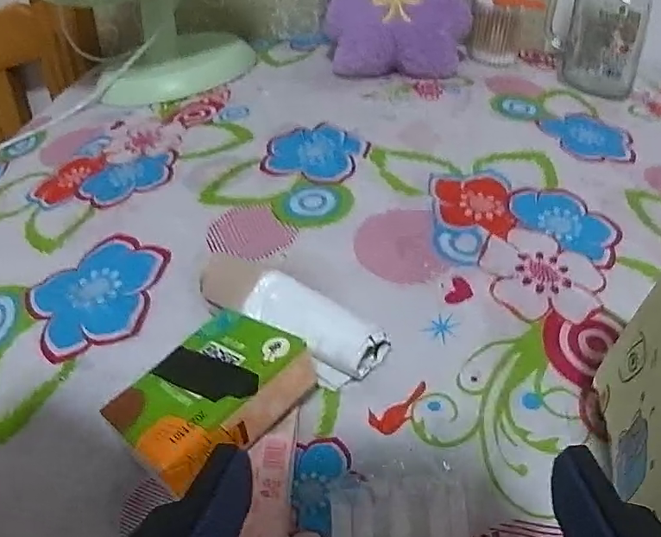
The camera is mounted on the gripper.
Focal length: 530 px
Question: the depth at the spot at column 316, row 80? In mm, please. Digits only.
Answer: 482

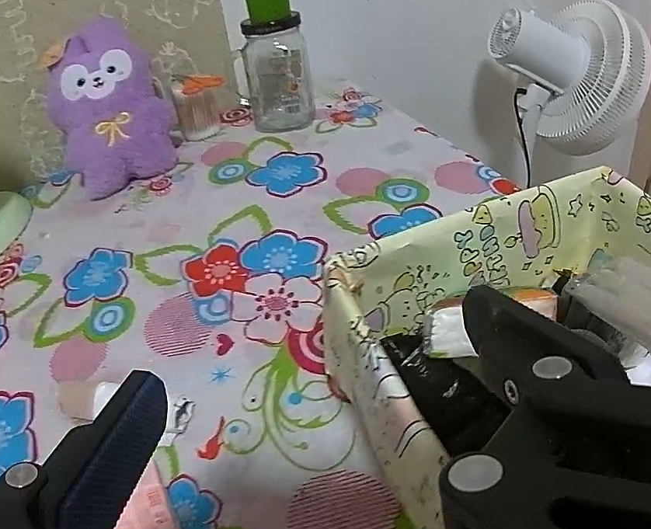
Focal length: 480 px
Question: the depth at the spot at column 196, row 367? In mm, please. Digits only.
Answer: 313

